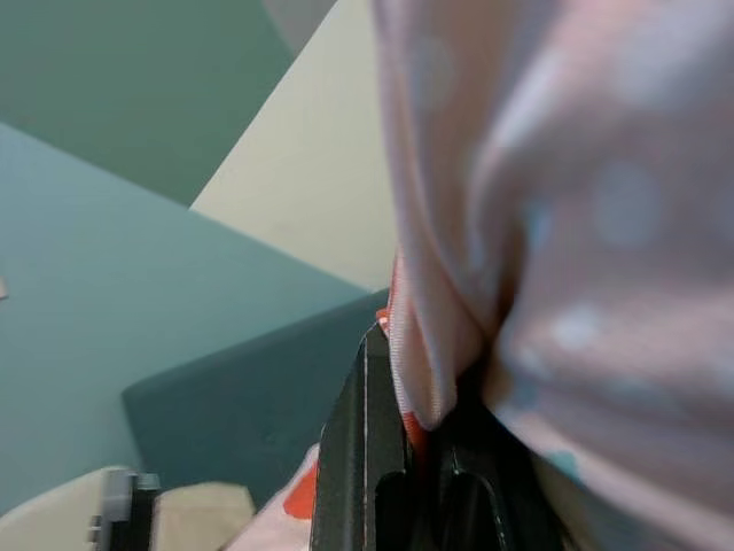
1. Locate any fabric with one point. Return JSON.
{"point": [426, 346]}
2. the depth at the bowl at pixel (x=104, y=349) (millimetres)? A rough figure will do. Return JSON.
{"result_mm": null}
